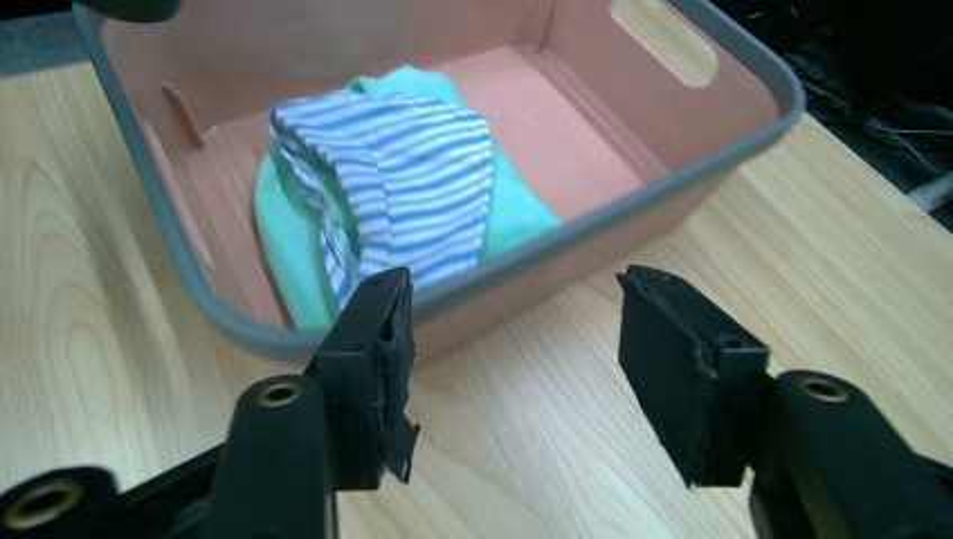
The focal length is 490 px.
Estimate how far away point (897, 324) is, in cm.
27.9
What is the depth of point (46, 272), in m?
0.218
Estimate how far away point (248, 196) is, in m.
0.250
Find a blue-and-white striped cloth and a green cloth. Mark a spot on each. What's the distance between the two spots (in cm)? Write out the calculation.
Blue-and-white striped cloth: at (387, 156), depth ≈ 23.9 cm
Green cloth: at (520, 218), depth ≈ 23.3 cm
Gap in the image plane ≈ 7.1 cm
Depth gap = 23.9 - 23.3 = 0.6 cm
Total distance = √(gap in the image plane² + depth gap²) = √(7.1² + 0.6²) = 7.1 cm
